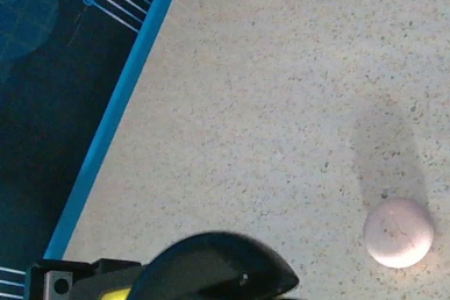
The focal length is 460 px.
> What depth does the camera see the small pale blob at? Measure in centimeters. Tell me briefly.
The small pale blob lies at roughly 30.8 centimeters from the camera.
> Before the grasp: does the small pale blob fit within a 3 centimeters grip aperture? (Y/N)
N.
